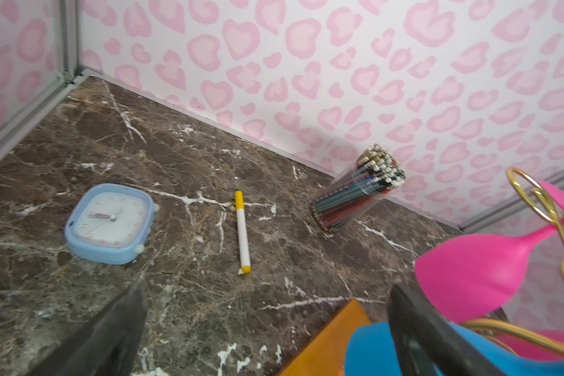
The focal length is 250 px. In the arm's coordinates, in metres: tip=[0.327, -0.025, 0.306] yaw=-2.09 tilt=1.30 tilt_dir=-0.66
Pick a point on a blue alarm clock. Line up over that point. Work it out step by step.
Blue alarm clock: at (110, 220)
Going straight down, the gripper lands: below the image
Gap right in the image ≈ -0.089 m
Gap up in the image ≈ 0.152 m
Image right, in the arm's axes = (cos(yaw), sin(yaw)) = (cos(-2.09), sin(-2.09)) = (-0.496, -0.868)
Image up, in the arm's axes = (-sin(yaw), cos(yaw)) = (0.868, -0.496)
Move = gap right * image right + gap up * image up = -0.089 * (-0.496, -0.868) + 0.152 * (0.868, -0.496) = (0.176, 0.002) m
Target = tip + move = (0.327, -0.025) + (0.176, 0.002) = (0.503, -0.023) m
Length of the move = sqrt(0.176^2 + 0.002^2) = 0.176 m
Lined up before the move (within 0.02 m)? 0.176 >= 0.02, so no
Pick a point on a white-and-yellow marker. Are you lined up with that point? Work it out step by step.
White-and-yellow marker: at (239, 193)
Going straight down, the gripper lands: below the image
Gap right in the image ≈ 0.095 m
Gap up in the image ≈ 0.267 m
Image right, in the arm's axes = (cos(yaw), sin(yaw)) = (cos(-2.09), sin(-2.09)) = (-0.496, -0.868)
Image up, in the arm's axes = (-sin(yaw), cos(yaw)) = (0.868, -0.496)
Move = gap right * image right + gap up * image up = 0.095 * (-0.496, -0.868) + 0.267 * (0.868, -0.496) = (0.185, -0.215) m
Target = tip + move = (0.327, -0.025) + (0.185, -0.215) = (0.512, -0.240) m
Length of the move = sqrt(0.185^2 + (-0.215)^2) = 0.284 m
Lined up (within 0.02 m)? 0.284 >= 0.02, so no
